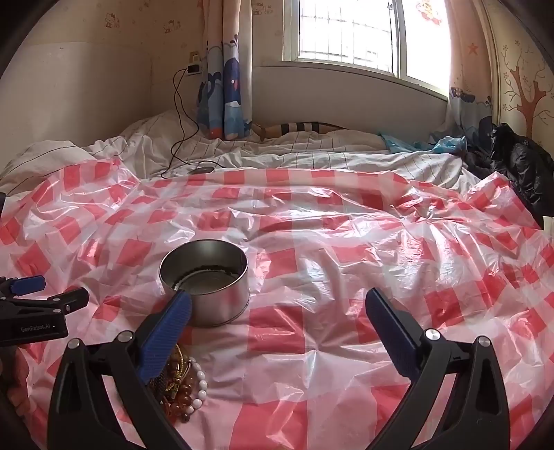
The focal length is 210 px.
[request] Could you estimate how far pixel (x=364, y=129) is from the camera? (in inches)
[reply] About 37.7 in from the camera.
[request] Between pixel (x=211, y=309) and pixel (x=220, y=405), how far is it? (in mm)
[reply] ~94 mm
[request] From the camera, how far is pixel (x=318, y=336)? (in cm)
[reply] 19.2 cm or so.
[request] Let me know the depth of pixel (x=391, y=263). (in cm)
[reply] Estimated at 25.9 cm.
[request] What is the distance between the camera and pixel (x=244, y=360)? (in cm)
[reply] It's 16.9 cm away.
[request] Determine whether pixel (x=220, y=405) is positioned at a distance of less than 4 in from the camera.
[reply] no
